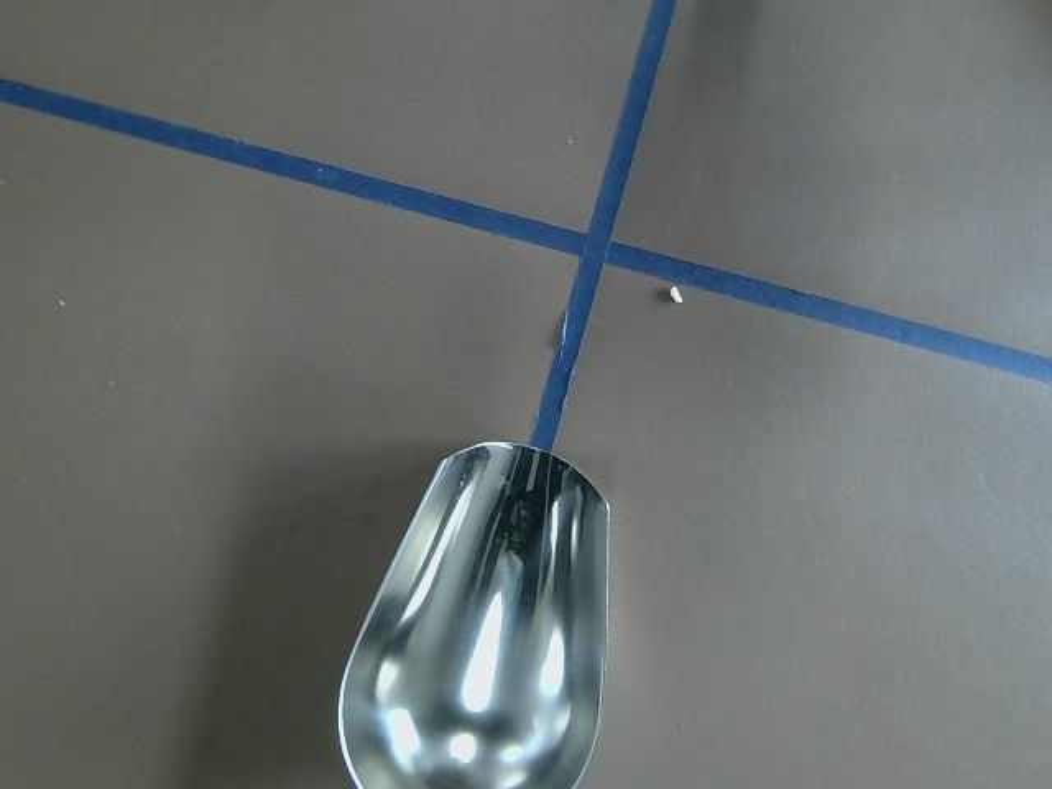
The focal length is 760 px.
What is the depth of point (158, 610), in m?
0.32
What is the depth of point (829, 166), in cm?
32.2
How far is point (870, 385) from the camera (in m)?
0.32
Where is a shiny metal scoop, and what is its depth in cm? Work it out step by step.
Location: (472, 689)
Edge pixels: (369, 614), (606, 620)
Apparent size = √((606 − 369)² + (620 − 614)²) = 237 px
Actual size ≈ 9.3 cm
Distance from the camera = focal length × actual size / apparent size = 760 × 9.3 / 237 = 29.8 cm
